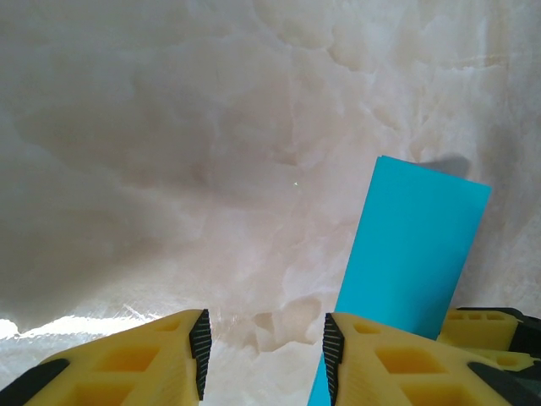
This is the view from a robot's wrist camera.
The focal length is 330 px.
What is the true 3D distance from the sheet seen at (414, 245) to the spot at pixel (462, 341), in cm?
8.9 cm
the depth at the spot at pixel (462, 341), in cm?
22.3 cm
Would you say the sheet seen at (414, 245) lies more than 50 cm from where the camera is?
no
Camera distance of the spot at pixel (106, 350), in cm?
6.8 cm
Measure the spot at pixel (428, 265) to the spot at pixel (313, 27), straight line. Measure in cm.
15.7 cm
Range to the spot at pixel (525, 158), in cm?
26.2 cm
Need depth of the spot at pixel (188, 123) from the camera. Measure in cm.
10.4 cm
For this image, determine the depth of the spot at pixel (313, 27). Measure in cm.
12.0 cm
